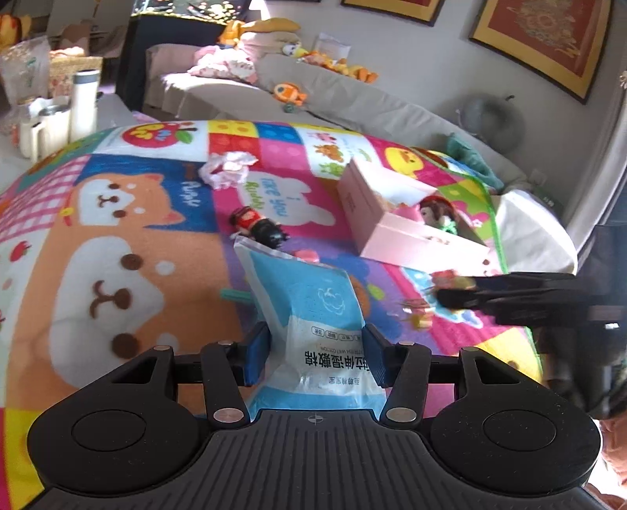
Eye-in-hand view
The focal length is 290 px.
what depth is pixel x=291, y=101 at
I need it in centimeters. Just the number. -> 146.6
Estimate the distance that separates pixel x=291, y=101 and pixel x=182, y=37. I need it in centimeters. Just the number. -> 119.3
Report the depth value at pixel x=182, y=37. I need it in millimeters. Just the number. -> 1574
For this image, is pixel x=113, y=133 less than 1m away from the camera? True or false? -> true
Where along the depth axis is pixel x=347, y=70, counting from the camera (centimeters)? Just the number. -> 144.6
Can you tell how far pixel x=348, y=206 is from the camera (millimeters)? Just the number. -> 432
